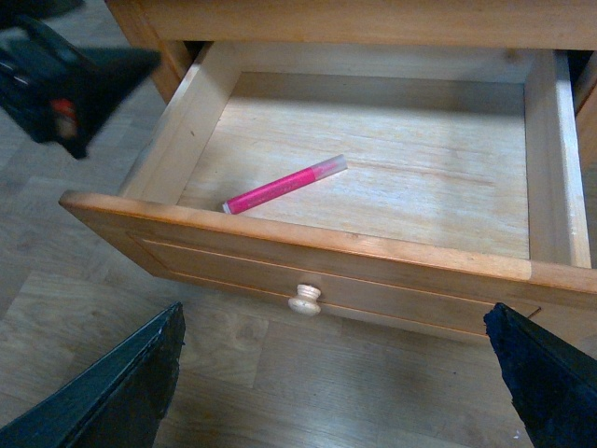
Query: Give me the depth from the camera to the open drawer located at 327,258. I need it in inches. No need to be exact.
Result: 9
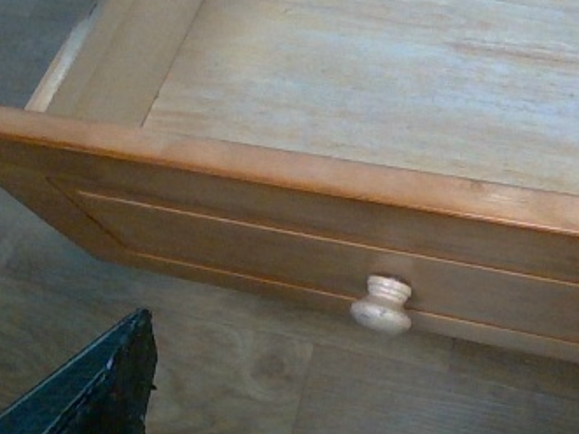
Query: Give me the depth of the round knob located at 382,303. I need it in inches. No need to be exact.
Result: 11
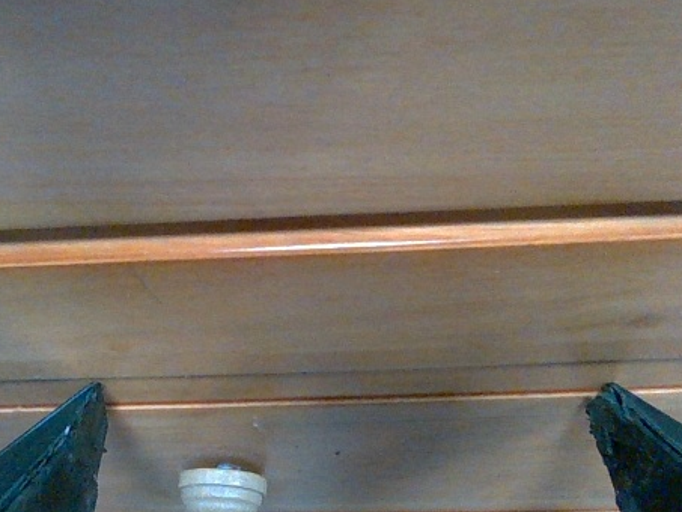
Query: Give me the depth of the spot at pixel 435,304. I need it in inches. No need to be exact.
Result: 3
